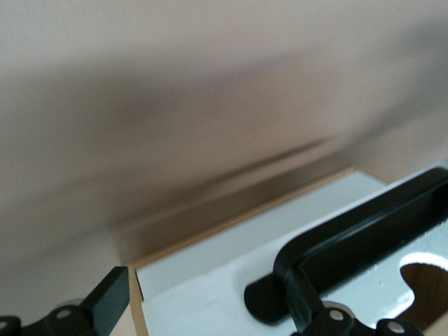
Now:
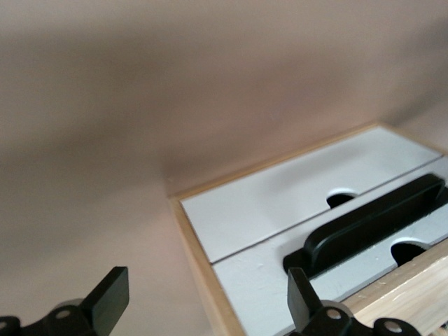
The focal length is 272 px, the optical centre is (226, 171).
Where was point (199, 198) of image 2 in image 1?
[158, 265]
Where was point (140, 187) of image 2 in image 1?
[86, 258]
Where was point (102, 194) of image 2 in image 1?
[38, 270]
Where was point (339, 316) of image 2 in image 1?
on the gripper
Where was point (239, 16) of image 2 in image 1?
[190, 70]
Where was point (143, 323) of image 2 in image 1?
out of view
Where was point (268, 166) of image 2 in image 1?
[237, 223]
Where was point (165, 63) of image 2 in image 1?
[107, 122]
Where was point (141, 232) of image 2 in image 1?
hidden
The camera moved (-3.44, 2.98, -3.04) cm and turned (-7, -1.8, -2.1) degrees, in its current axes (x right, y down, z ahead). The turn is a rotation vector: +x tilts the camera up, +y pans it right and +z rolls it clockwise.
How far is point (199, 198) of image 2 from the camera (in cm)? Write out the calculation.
Same point in image 1: (158, 265)
Lens distortion: small
With the camera's turn undone = (158, 265) rotated by (7, 1.8, 2.1) degrees = (166, 226)
Shift in x = 166 - 199 = -33 px
Pixels from centre = 166 - 226 = -60 px
Depth = (focal length * move right - pixels from centre * move ahead) / shift = (272 * (-3.44) - (-60) * (-3.04)) / (-33) = (-935.68 - 182.4) / (-33) = -1118.08 / (-33) = 33.9 cm
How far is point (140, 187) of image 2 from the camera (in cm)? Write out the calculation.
Same point in image 1: (86, 258)
Lens distortion: small
With the camera's turn undone = (86, 258) rotated by (7, 1.8, 2.1) degrees = (98, 217)
Shift in x = 98 - 140 = -42 px
Pixels from centre = 98 - 226 = -128 px
Depth = (focal length * move right - pixels from centre * move ahead) / shift = (272 * (-3.44) - (-128) * (-3.04)) / (-42) = (-935.68 - 389.12) / (-42) = -1324.8 / (-42) = 31.5 cm
